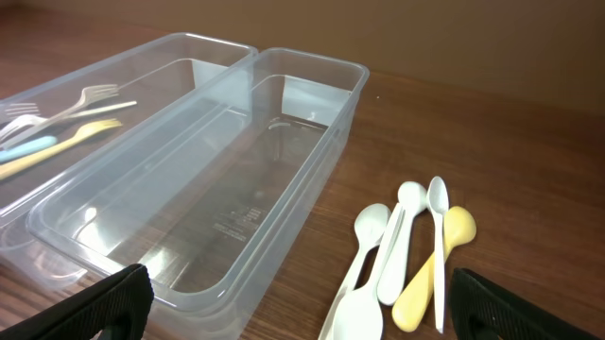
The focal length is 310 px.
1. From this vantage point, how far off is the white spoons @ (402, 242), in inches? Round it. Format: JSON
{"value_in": 11}
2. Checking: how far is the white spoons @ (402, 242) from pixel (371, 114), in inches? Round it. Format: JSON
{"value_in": 9}
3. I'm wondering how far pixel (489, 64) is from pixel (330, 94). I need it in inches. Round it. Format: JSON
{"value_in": 13}
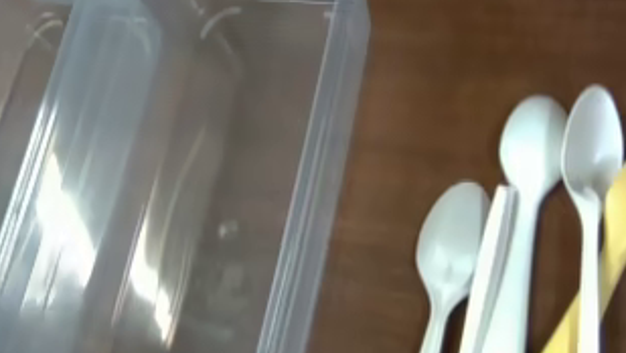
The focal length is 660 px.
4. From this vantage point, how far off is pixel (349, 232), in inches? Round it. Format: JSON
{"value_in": 14}
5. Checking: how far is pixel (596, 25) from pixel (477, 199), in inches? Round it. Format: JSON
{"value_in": 4}
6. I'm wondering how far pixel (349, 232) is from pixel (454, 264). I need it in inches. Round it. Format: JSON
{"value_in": 2}
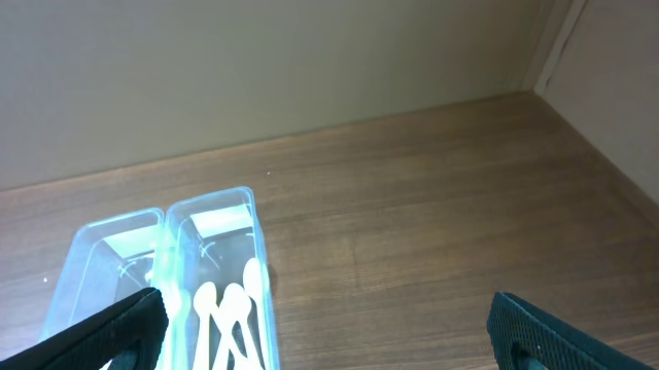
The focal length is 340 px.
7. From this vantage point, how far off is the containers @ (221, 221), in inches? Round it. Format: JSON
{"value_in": 21}
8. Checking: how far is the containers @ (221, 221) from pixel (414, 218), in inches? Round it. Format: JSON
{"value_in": 12}
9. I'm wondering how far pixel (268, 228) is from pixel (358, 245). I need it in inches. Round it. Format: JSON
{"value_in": 6}
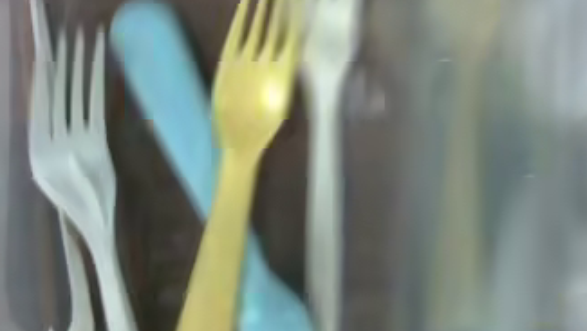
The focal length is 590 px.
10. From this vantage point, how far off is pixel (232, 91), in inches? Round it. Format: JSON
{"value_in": 8}
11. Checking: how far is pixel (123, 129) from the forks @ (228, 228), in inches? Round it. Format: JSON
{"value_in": 2}
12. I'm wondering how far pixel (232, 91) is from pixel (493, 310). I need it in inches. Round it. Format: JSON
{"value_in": 5}
